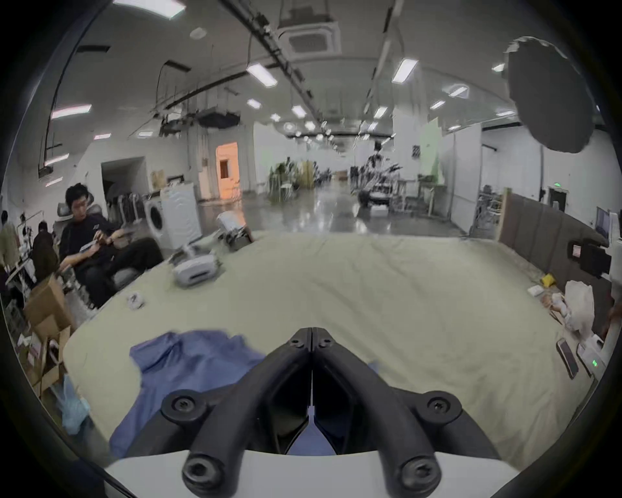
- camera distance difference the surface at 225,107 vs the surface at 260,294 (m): 4.60
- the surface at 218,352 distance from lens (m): 0.29
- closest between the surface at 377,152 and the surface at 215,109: surface at 377,152
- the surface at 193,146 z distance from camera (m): 5.53
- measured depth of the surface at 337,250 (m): 0.80
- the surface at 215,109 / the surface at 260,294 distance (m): 6.88
